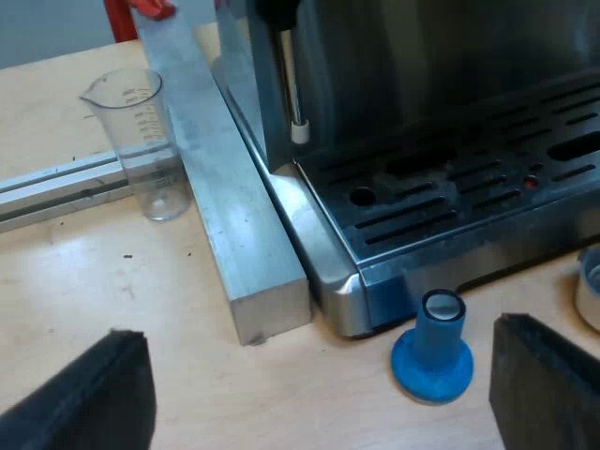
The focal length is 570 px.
I want to know how far the thin wand at pixel (292, 75) is from the pale wooden table at pixel (112, 272). Report lengths in centimetres.
Answer: 20.4
Give me the depth of the machine at pixel (450, 112). Report lengths in centimetres.
Answer: 45.1
From this vantage point, how far off is point (382, 182)? Report lengths in centimetres.
Answer: 40.3
Which has the lower depth value, the thin wand at pixel (292, 75) or point (84, 169)?
Answer: thin wand at pixel (292, 75)
Tell me the distance between the camera and the blue tamper at pixel (433, 352). Report lengths in centimetres.
Answer: 32.8
So how far away from us is the pale wooden table at pixel (112, 272) in this picture? Report lengths in centimetres.
Answer: 43.9
From the camera, how far is point (285, 403)? Report lengths in centimetres.
Answer: 35.6
Need depth of point (144, 174) from the camera. Report lengths in centimetres.
Answer: 43.7
